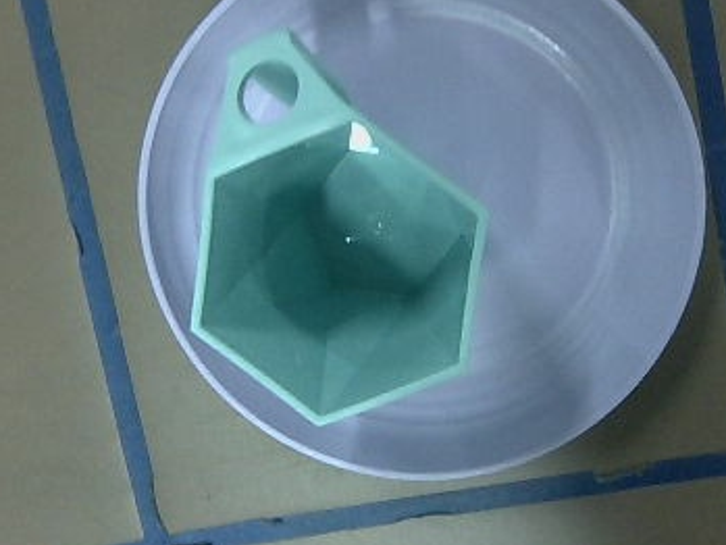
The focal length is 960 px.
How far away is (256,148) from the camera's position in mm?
259

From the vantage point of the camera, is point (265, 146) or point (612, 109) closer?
point (265, 146)

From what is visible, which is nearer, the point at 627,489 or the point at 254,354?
the point at 254,354

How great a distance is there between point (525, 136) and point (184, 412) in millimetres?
172

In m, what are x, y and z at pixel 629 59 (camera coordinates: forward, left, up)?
(0.325, -0.092, 0.074)

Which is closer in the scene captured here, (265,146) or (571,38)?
(265,146)

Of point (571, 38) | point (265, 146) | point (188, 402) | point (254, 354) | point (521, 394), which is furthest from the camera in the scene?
point (188, 402)

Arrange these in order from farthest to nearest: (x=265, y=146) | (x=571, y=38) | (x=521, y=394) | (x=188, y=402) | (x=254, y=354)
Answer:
(x=188, y=402)
(x=521, y=394)
(x=571, y=38)
(x=254, y=354)
(x=265, y=146)

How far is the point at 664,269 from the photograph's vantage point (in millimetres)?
337

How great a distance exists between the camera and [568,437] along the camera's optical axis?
1.126 feet

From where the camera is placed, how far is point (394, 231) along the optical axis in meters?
0.359

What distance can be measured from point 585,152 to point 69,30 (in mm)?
199

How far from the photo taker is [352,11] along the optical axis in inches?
13.62

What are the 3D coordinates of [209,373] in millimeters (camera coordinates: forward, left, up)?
(360, 56, -37)

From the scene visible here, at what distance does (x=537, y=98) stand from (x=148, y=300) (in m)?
0.169

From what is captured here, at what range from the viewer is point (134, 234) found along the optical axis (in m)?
0.380

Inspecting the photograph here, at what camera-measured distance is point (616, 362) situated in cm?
34.6

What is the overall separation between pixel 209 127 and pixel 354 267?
0.244ft

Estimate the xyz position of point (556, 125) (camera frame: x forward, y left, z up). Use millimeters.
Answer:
(345, -70, 53)

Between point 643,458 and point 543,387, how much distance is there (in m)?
0.052

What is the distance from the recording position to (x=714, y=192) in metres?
0.346

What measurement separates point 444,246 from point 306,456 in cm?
10.3

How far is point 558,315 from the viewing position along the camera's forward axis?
0.357 meters
